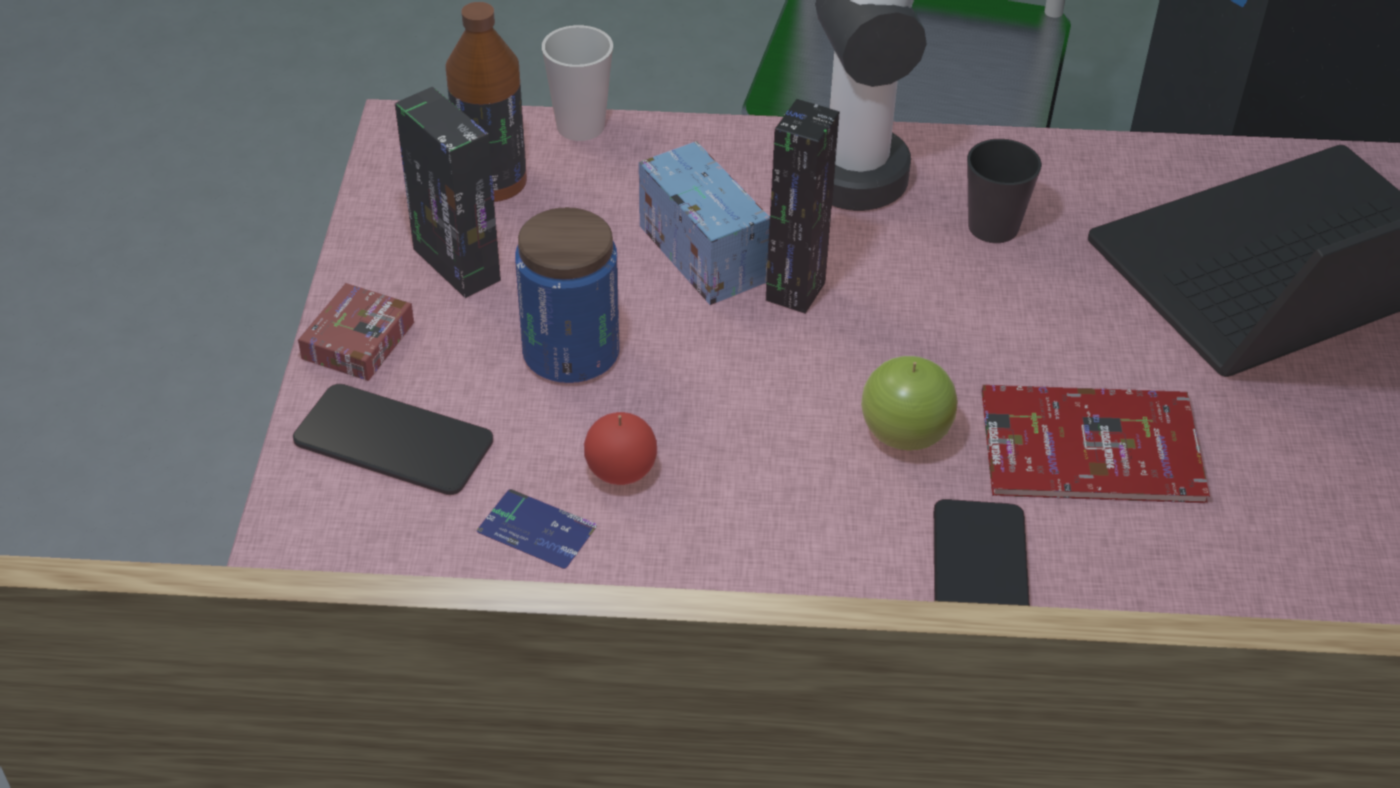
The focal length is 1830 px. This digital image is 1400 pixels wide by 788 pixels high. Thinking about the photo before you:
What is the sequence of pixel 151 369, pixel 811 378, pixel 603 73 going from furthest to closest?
pixel 151 369 > pixel 603 73 > pixel 811 378

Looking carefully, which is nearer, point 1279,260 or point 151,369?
point 1279,260

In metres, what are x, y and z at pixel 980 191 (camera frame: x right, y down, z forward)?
(0.264, -0.191, 1.728)

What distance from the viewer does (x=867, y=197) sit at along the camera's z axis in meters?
1.788

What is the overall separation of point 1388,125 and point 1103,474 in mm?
1095

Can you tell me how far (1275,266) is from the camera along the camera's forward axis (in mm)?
1736

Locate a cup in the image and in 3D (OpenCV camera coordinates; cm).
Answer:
[1000, 187], at (28.0, -19.3, 171.1)

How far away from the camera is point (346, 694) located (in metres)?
0.997

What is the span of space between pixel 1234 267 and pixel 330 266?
85.5 cm

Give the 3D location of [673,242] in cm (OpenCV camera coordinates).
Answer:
(-2.5, -14.2, 172.4)

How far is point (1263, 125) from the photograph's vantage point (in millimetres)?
2404

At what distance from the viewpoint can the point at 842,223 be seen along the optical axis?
1790mm

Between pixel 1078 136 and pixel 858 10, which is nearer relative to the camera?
pixel 858 10

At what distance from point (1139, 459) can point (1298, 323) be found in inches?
7.56

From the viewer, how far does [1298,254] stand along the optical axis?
174.7cm

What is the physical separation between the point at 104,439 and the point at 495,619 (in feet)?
6.667

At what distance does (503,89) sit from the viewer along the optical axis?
171.8cm

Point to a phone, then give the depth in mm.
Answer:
(394, 438), 1570 mm

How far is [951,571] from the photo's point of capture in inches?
58.09
